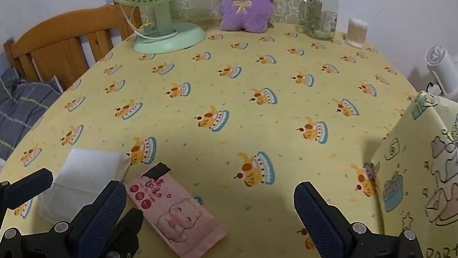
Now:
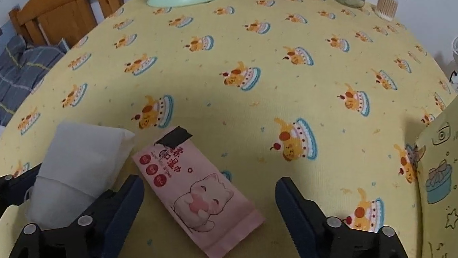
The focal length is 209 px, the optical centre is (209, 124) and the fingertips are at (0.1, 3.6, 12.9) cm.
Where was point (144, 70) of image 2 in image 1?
[131, 115]
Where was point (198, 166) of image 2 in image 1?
[175, 193]
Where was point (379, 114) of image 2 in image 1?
[337, 140]
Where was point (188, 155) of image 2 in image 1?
[167, 184]
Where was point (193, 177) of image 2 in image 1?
[171, 201]
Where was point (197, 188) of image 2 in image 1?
[174, 209]
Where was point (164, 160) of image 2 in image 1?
[149, 188]
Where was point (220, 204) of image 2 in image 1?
[192, 220]
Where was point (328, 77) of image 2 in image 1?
[290, 113]
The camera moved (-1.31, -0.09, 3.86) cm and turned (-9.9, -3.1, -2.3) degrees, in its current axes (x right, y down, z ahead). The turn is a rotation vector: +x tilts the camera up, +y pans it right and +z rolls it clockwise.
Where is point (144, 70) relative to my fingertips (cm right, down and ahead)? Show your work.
In image 1: (131, 115)
Lens distortion: small
Corrected for the turn = (131, 115) rotated by (9.9, 3.1, 2.3) degrees = (143, 76)
Parallax in y = 76 - 70 = 6 px, too small to triangulate
Depth ~ 21.3 cm
Right of the camera ~ -7.1 cm
Down from the camera ~ -5.9 cm
From the fingertips = (right, down, depth) - fingertips = (-7.1, -5.9, 21.3) - (0.1, 3.6, 12.9) = (-7.2, -9.5, 8.4) cm
If I closed now, would that point be between the fingertips? no
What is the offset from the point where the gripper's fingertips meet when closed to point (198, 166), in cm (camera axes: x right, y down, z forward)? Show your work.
In image 1: (175, 193)
Lens distortion: too large to triangulate
Depth ~ 12.7 cm
Right of the camera = (x - centre x) * depth / focal length = (198 - 209) * 12.7 / 209 = -0.7 cm
Down from the camera = (y - centre y) * depth / focal length = (166 - 124) * 12.7 / 209 = 2.6 cm
From the fingertips = (right, down, depth) - fingertips = (-0.7, 2.6, 12.7) - (0.1, 3.6, 12.9) = (-0.8, -1.0, -0.2) cm
If I closed now, would that point be between the fingertips? maybe
